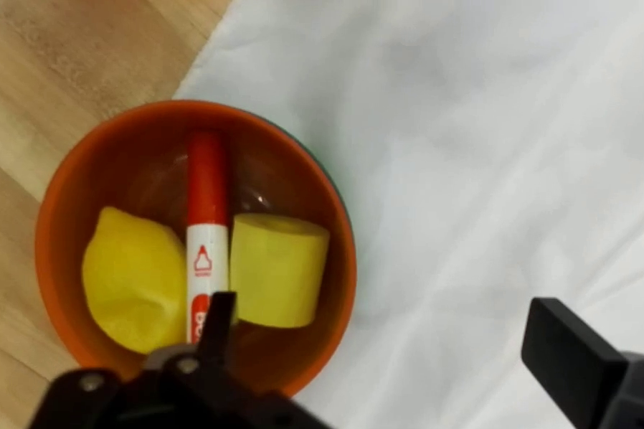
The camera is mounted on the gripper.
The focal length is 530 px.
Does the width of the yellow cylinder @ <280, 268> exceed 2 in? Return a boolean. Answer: False
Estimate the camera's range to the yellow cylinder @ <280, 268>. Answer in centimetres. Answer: About 19.5 cm.
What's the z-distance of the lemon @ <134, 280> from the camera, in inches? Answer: About 7.8 in.
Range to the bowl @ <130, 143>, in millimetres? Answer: About 203 mm.
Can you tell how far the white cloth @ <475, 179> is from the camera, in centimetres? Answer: About 23.7 cm.
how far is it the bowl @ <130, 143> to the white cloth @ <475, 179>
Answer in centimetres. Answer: About 15.0 cm.
